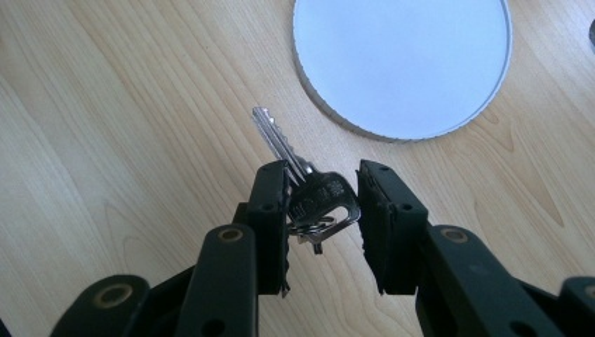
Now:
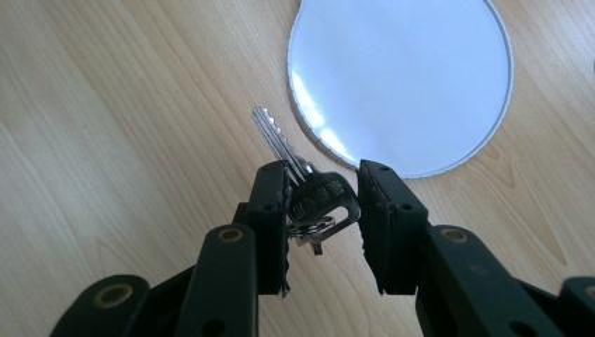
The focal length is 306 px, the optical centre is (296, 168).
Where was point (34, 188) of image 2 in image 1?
[41, 150]
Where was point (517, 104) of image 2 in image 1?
[515, 71]
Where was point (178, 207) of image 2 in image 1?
[185, 168]
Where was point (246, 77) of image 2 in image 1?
[251, 42]
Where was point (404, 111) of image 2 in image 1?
[407, 75]
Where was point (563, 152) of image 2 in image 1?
[560, 118]
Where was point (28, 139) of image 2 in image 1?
[35, 101]
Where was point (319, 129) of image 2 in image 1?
[324, 91]
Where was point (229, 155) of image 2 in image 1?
[235, 117]
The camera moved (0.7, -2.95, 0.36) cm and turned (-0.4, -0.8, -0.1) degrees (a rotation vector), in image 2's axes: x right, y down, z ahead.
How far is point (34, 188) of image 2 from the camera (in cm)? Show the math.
In image 1: (41, 150)
Lens distortion: small
Corrected for the turn = (41, 150) rotated by (0.4, 0.8, 0.1) degrees = (48, 148)
Parallax in y = 148 − 188 = -40 px
Pixels from centre = 148 − 168 = -20 px
Depth = (focal length × move down − pixels from centre × move ahead) / parallax = (306 × (-2.95) − (-20) × 0.36) / (-40) = (-902.7 − (-7.2)) / (-40) = -895.5 / (-40) = 22.4 cm
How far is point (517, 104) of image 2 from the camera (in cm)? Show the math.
In image 1: (515, 71)
Lens distortion: small
Corrected for the turn = (515, 71) rotated by (0.4, 0.8, 0.1) degrees = (522, 68)
Parallax in y = 68 − 104 = -36 px
Pixels from centre = 68 − 168 = -100 px
Depth = (focal length × move down − pixels from centre × move ahead) / parallax = (306 × (-2.95) − (-100) × 0.36) / (-36) = (-902.7 − (-36)) / (-36) = -866.7 / (-36) = 24.1 cm
